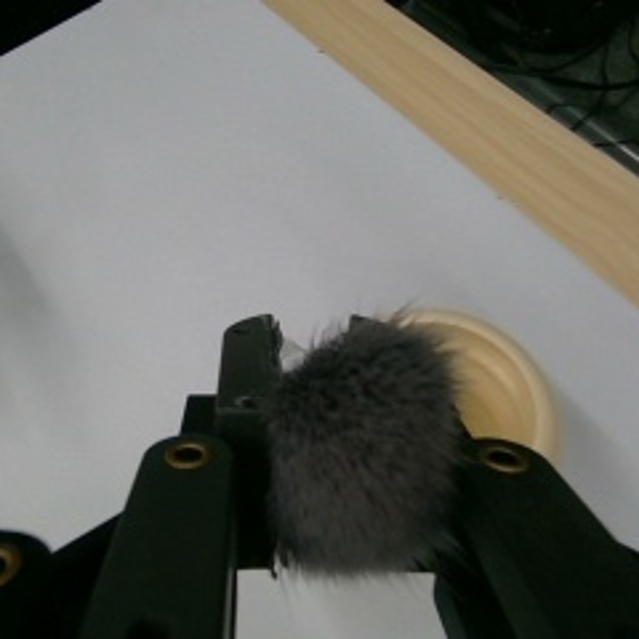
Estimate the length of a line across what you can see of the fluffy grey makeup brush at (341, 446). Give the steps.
True size ≈ 2.4 cm
Endpoints: (271, 448), (460, 443)
Size in the image = √((460 − 271)² + (448 − 443)²) = 189 px
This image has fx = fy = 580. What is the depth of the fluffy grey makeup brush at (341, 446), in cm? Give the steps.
Depth = focal length × true size ÷ size in the image = 580 × 2.4 ÷ 189 = 7.4 cm
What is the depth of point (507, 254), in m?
0.376
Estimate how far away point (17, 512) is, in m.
0.348
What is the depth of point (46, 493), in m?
0.350
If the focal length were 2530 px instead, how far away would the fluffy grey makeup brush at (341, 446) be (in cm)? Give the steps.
Depth = focal length × true size ÷ size in the image = 2530 × 2.4 ÷ 189 = 32.1 cm
